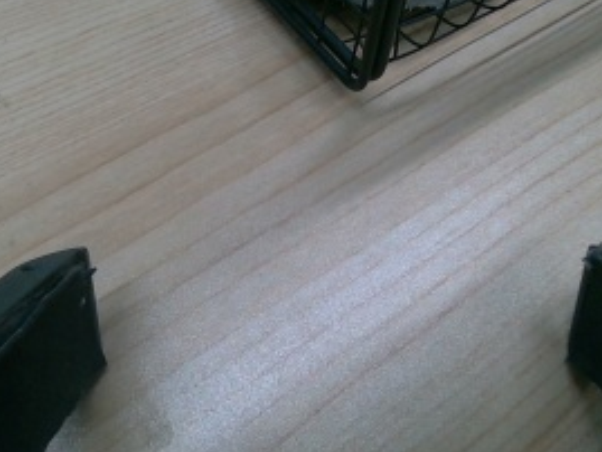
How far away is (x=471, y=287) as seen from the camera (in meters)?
0.104

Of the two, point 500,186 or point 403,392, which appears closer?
point 403,392

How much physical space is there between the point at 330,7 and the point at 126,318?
103mm

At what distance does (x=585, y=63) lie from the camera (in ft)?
0.443

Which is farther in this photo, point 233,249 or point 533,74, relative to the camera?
point 533,74

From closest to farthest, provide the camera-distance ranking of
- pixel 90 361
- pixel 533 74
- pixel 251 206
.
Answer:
1. pixel 90 361
2. pixel 251 206
3. pixel 533 74

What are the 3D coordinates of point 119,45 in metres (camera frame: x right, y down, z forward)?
(-0.051, -0.050, 0.133)

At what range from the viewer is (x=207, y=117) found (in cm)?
12.3

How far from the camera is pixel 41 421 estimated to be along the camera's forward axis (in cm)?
6.7

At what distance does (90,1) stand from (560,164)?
0.137m

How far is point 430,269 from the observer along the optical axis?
106mm

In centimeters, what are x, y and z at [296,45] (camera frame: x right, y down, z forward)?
(-0.1, -5.0, 13.5)

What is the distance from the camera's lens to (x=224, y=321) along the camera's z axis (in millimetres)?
99

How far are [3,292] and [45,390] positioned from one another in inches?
0.61

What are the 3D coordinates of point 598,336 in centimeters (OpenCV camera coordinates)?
(4.9, 1.8, 8.1)

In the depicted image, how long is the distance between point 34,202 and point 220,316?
5.2 centimetres

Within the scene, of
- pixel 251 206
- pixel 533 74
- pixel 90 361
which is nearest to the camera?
pixel 90 361

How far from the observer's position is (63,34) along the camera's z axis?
0.135m

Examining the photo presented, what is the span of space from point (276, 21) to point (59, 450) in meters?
0.120

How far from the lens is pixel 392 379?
0.095 m

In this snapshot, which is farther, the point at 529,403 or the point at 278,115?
the point at 278,115

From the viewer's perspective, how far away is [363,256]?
106mm

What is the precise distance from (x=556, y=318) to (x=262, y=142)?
0.249 feet
